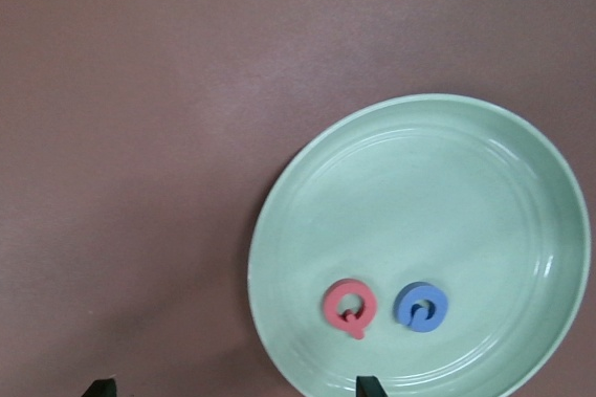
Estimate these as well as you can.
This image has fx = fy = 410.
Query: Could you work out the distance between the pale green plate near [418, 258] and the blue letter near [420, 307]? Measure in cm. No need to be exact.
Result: 3 cm
